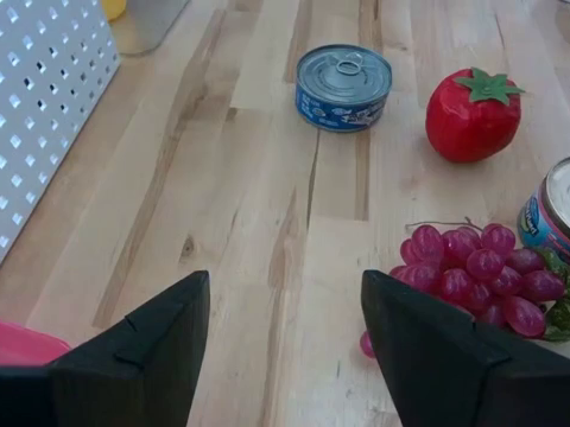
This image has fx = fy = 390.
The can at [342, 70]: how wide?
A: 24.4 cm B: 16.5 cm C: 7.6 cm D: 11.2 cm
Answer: C
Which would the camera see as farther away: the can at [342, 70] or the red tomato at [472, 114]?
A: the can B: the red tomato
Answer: A
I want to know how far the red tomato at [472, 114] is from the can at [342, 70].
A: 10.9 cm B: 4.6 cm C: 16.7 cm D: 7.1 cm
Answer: A
